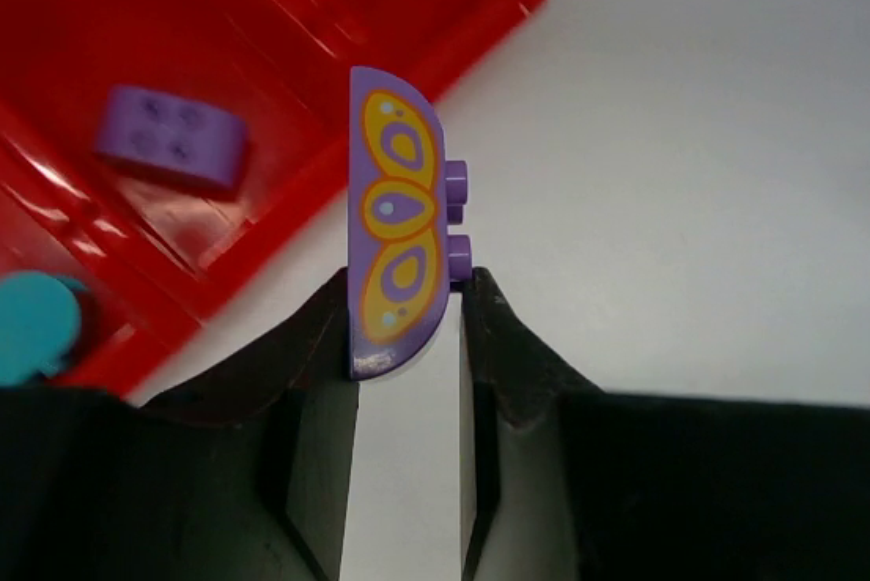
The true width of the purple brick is 4 cm.
